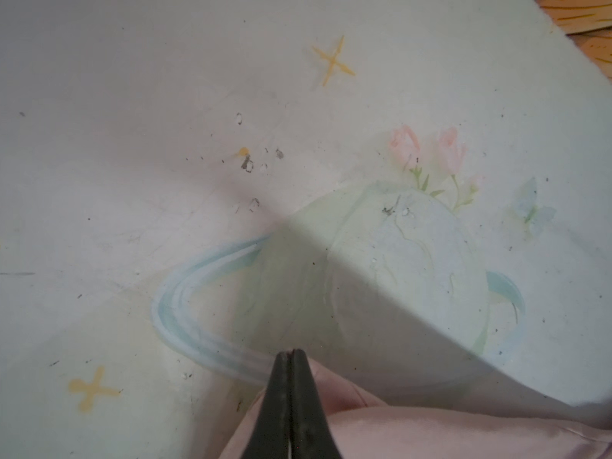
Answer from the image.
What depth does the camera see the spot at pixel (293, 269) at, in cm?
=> 16 cm
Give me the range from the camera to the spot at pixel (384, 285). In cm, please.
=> 18 cm
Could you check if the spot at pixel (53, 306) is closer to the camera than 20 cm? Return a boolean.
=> true
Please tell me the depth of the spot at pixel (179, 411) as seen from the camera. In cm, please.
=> 15 cm
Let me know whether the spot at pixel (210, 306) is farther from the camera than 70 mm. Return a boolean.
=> true
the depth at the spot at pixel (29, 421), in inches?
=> 5 in
